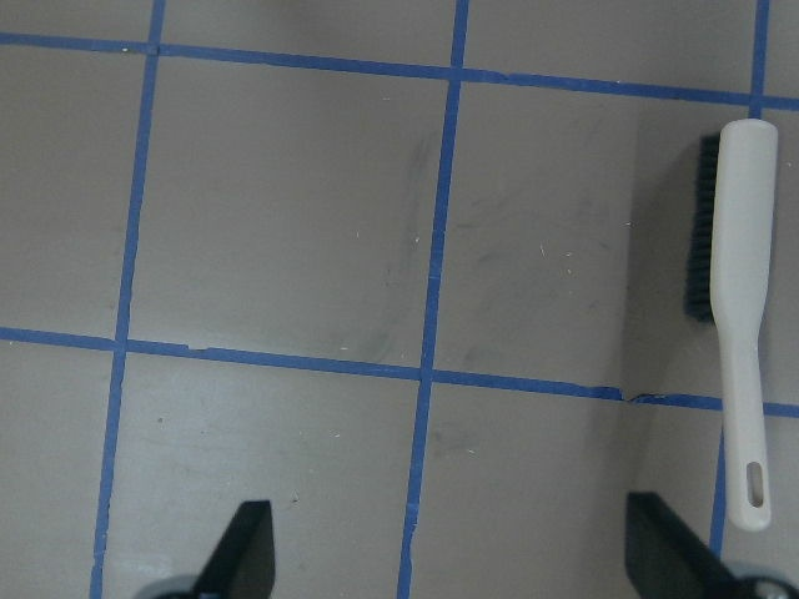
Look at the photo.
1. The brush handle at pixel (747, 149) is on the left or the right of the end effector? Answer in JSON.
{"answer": "right"}
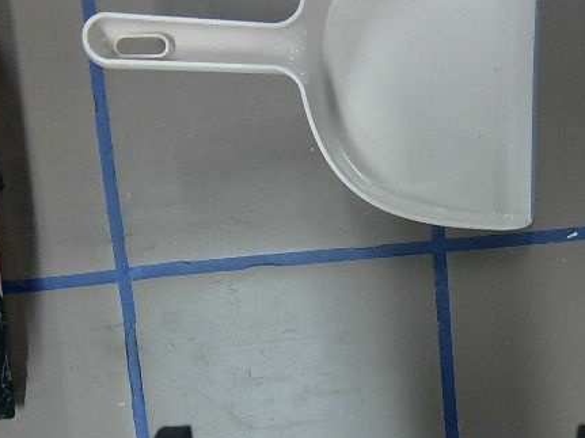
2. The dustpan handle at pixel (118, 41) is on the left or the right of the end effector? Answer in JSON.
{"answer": "left"}
